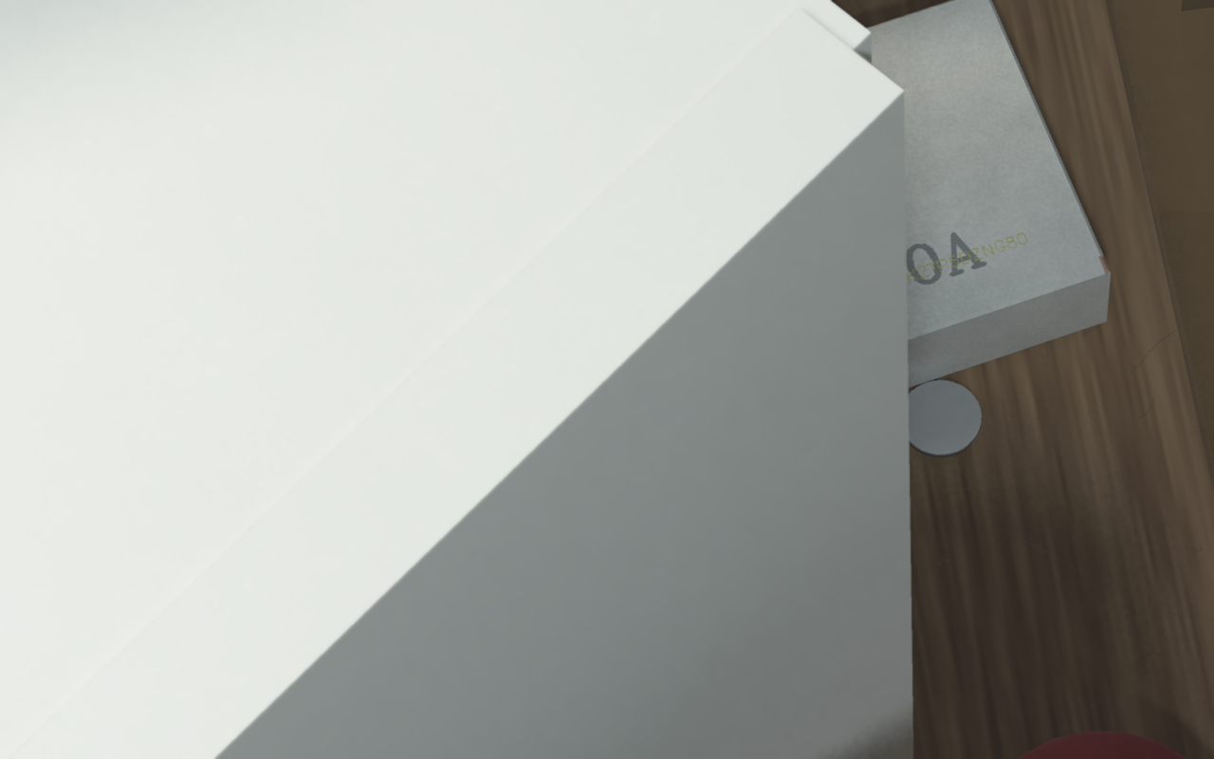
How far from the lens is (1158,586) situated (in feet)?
3.06

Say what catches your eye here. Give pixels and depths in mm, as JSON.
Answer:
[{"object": "coin", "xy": [943, 418], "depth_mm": 953}]

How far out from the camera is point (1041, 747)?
87.4 cm

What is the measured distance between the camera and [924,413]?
95.4 centimetres

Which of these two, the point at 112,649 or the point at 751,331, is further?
the point at 751,331

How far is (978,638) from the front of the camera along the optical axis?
0.93 meters

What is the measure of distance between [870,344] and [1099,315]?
0.42 meters

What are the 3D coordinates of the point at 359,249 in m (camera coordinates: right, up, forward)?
(-0.030, 0.016, 0.486)

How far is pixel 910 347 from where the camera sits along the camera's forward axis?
93.9 cm

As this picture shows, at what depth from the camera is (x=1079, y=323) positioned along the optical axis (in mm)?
958

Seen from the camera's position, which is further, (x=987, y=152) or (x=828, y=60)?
(x=987, y=152)

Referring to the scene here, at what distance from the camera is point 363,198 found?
1.604ft

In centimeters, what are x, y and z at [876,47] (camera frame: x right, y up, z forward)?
(6.4, 7.9, 96.7)

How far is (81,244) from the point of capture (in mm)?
489

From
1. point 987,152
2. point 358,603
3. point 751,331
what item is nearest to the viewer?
point 358,603

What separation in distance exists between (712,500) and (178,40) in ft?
0.31

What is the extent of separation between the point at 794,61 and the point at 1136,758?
0.40 metres

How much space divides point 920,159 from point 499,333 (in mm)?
484
